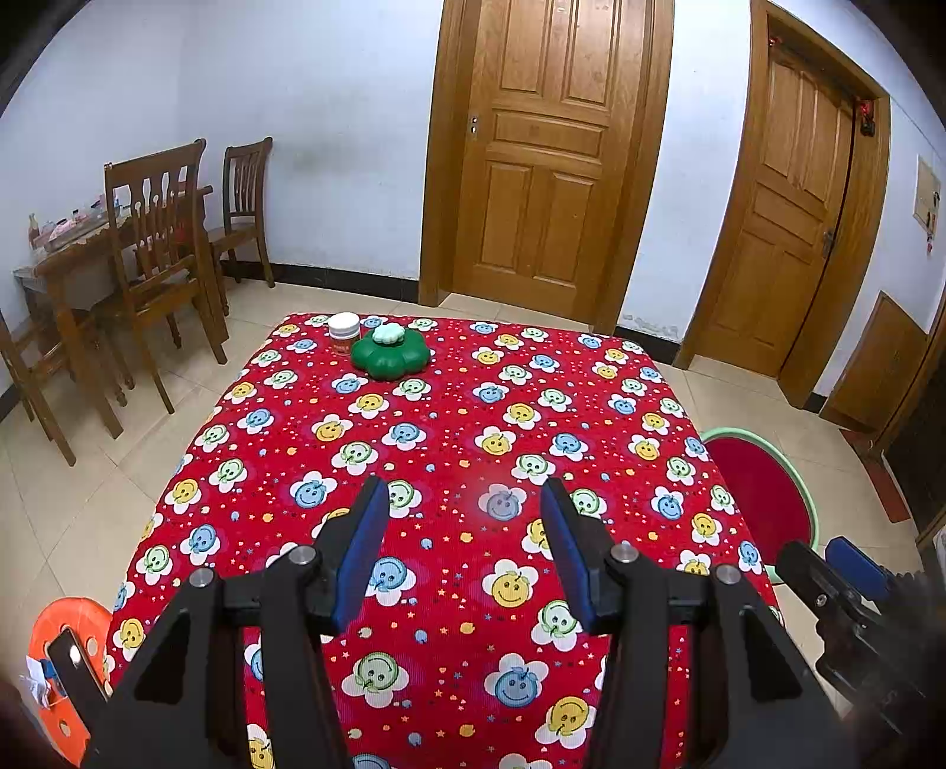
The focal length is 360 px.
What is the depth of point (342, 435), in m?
0.331
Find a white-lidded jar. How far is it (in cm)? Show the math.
Position in the image: (346, 324)
Edge pixels: (344, 312), (344, 354)
Apparent size = 354 − 312 = 42 px
Physical size ≈ 5.2 cm
Depth = focal length × physical size ÷ apparent size = 360 × 5.2 ÷ 42 = 44.6 cm
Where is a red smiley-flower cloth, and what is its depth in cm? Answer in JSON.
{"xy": [465, 661], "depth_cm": 18.2}
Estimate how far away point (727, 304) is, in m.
1.543
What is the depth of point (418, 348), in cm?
42.6
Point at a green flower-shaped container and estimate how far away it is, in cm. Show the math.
Position in the image: (382, 361)
Edge pixels: (352, 361), (429, 350)
Apparent size = √((429 − 352)² + (361 − 350)²) = 78 px
Physical size ≈ 9.3 cm
Depth = focal length × physical size ÷ apparent size = 360 × 9.3 ÷ 78 = 42.9 cm
